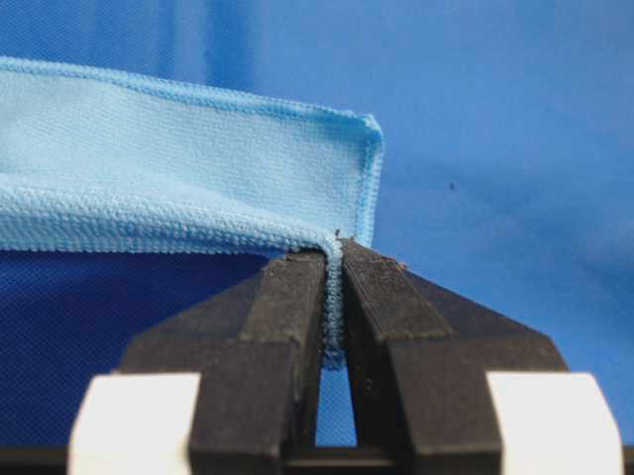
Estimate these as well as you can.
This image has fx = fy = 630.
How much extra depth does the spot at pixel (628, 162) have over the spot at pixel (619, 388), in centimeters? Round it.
4
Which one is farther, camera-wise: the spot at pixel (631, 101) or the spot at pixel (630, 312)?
spot at pixel (631, 101)
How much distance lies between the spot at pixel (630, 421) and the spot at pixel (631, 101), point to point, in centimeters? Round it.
14
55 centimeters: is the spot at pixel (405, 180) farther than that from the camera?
No
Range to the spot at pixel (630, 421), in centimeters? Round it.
22
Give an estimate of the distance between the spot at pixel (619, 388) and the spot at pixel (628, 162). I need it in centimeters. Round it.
10
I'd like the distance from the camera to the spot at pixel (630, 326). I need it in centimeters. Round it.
24
